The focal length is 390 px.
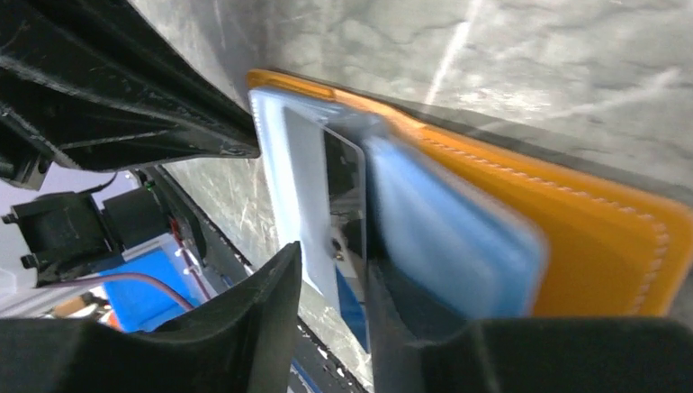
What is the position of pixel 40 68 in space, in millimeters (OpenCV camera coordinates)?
(-93, -39, 118)

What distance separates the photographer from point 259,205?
9.48 inches

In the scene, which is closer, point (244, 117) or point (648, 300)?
point (648, 300)

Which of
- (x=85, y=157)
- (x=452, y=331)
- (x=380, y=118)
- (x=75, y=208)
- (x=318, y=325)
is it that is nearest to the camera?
(x=452, y=331)

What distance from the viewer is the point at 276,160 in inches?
6.40

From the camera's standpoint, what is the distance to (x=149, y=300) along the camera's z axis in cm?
64.4

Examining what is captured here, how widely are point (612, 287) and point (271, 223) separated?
0.187 meters

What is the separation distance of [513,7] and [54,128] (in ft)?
0.536

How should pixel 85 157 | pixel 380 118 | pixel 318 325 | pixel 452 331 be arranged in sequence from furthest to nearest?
1. pixel 318 325
2. pixel 85 157
3. pixel 380 118
4. pixel 452 331

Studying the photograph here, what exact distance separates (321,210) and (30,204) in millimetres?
381

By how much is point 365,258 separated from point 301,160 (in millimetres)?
44

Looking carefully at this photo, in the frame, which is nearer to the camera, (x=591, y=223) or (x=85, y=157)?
(x=591, y=223)

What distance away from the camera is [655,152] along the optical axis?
0.068 meters

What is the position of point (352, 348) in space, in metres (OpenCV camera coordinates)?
(0.003, 0.083, 0.213)

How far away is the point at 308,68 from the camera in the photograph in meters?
0.142

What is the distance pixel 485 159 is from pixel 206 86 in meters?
0.123

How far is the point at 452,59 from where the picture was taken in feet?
0.307

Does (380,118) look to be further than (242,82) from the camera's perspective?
No

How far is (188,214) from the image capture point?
402 millimetres

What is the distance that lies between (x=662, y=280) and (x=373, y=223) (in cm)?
7.1

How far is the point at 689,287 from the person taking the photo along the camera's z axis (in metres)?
0.072

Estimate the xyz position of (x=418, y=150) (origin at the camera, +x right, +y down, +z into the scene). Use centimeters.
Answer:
(1.9, -1.2, 10.6)

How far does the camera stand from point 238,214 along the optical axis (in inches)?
11.16
